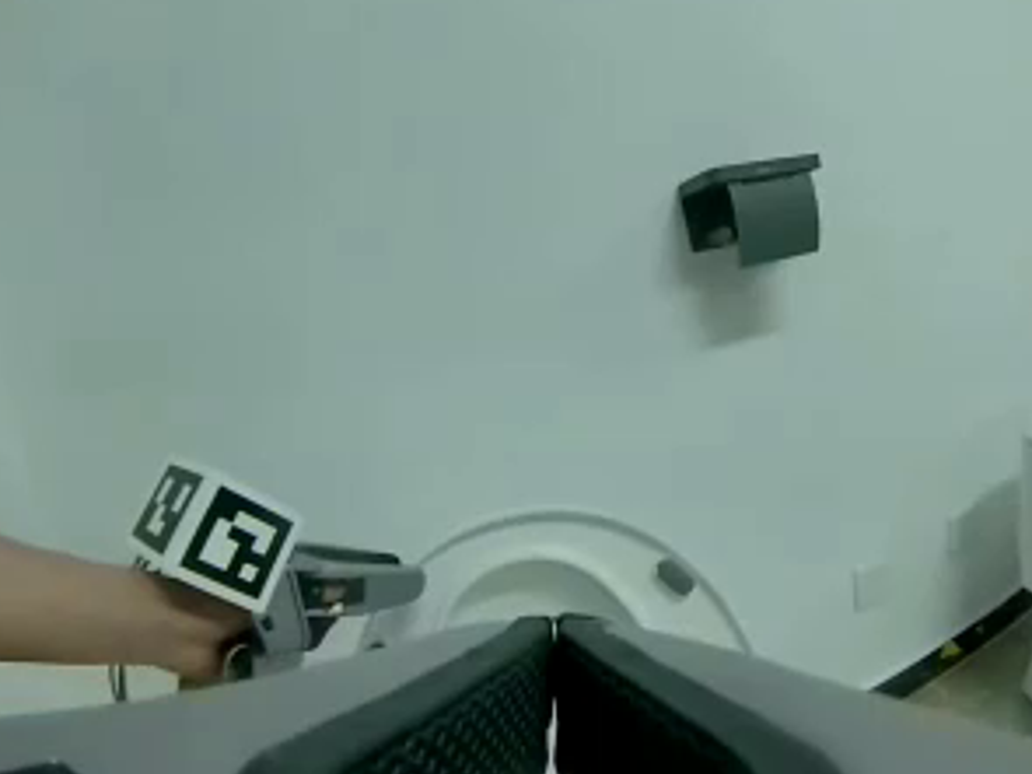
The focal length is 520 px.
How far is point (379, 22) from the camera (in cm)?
63.1
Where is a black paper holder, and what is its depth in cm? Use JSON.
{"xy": [753, 211], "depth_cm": 63.2}
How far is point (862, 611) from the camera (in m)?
0.826
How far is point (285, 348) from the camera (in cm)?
64.8
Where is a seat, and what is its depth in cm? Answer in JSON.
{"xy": [554, 576], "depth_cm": 43.0}
